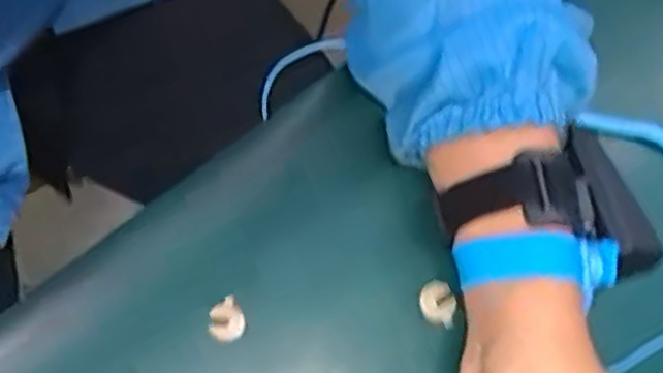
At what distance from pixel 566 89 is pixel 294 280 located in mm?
165

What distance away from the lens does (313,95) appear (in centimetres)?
42.9

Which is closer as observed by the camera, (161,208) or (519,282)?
(519,282)

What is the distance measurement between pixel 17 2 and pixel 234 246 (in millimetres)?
164

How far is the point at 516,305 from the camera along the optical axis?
0.333m

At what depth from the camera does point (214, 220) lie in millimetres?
436

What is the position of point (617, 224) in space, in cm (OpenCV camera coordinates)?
(13.2, 1.8, 37.5)

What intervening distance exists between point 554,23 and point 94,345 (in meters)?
0.269

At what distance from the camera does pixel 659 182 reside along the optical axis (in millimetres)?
448

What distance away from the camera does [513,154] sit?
35.6 centimetres

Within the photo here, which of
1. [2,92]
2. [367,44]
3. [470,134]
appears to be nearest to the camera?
[470,134]

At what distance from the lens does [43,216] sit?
84.0 cm

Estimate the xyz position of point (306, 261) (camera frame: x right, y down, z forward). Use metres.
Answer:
(-0.013, 0.039, 0.422)

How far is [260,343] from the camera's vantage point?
406mm

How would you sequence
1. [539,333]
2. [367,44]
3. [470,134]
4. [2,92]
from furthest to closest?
[2,92], [367,44], [470,134], [539,333]

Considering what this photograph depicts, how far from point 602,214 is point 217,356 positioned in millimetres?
198

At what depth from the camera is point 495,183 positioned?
36.3 centimetres

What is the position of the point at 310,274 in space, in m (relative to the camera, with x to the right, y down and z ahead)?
(-0.011, 0.046, 0.420)

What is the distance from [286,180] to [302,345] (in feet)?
0.286

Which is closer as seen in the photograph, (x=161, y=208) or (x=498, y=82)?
(x=498, y=82)

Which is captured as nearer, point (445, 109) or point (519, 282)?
point (519, 282)

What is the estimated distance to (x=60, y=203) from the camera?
84.6cm
